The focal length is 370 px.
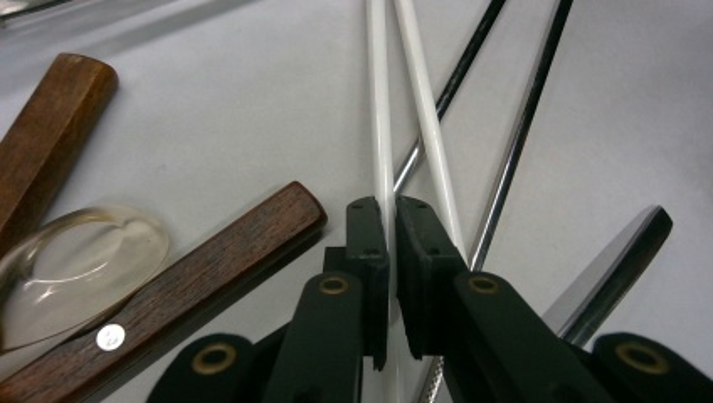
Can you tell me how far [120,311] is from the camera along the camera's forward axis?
3.45 inches

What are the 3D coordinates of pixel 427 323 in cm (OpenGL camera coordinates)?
(1.5, -2.4, -7.2)

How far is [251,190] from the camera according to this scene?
4.51 inches

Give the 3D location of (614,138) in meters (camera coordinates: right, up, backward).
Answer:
(0.112, 0.027, -0.155)

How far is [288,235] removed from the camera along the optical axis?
0.102 meters

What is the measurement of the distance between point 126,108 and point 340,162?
7.1 centimetres

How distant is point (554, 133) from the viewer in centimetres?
14.9

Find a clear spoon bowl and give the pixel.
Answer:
(76, 269)

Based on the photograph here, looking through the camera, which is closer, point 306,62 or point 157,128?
point 157,128

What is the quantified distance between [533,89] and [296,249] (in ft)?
0.395

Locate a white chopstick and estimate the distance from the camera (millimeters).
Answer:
(380,126), 132 millimeters

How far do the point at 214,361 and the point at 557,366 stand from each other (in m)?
0.049

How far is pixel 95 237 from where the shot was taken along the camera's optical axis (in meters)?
0.100

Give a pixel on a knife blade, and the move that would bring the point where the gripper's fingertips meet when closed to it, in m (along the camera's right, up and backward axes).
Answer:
(614, 252), offset (0.086, -0.012, -0.022)

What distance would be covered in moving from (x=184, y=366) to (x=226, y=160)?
75mm

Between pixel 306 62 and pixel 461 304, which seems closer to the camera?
pixel 461 304

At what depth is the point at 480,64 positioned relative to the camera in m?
0.154

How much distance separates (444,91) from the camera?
0.144m

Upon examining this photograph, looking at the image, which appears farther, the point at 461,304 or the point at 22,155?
the point at 22,155

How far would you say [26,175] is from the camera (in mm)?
94
